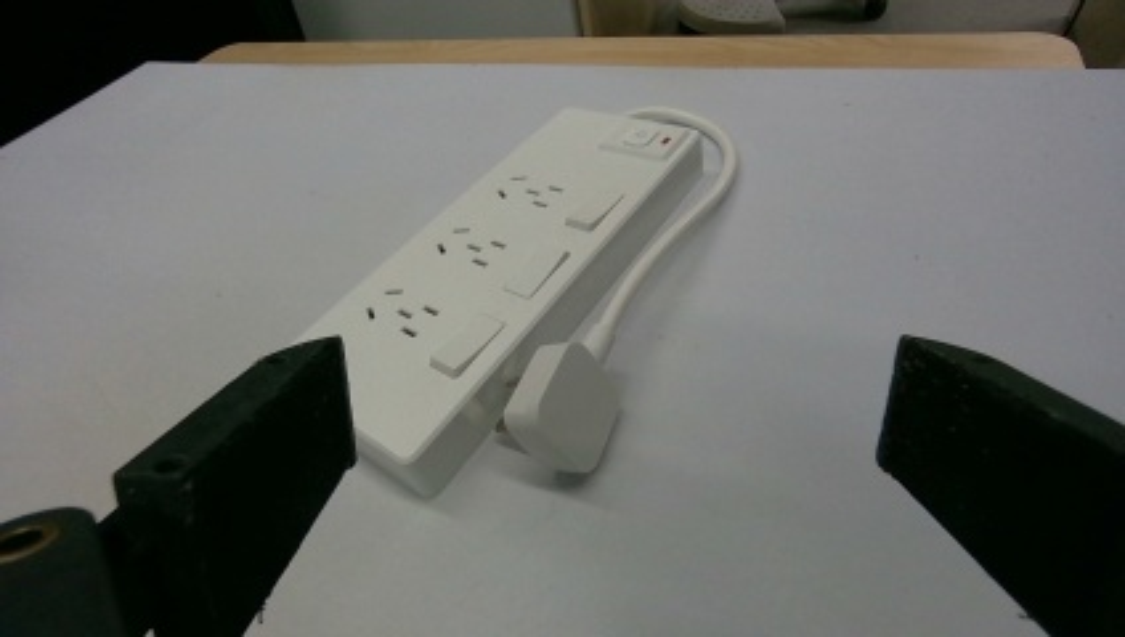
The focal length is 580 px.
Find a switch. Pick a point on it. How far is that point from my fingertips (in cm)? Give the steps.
Where the fingertips would meet: pixel (606, 362), depth ≈ 11.2 cm
Switch: pixel (463, 349), depth ≈ 21.2 cm
Ahead = object depth − fingertip depth = 21.2 − 11.2 = 10.0 cm
Right of the fingertips ≈ -4.5 cm
Down from the fingertips ≈ 0.2 cm
Total distance = √(ahead² + right² + down²) = √(10.0² + (-4.5)² + 0.2²) = 11.0 cm
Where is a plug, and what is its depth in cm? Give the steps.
Pixel: (561, 412)
Edge pixels: (539, 461), (591, 357)
Size in the image = √((591 − 539)² + (461 − 357)²) = 116 px
Physical size ≈ 3.9 cm
Distance from the camera = focal length × physical size / size in the image = 580 × 3.9 / 116 = 19.5 cm
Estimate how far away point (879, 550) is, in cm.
16.7
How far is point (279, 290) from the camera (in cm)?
29.7
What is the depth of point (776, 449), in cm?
19.3
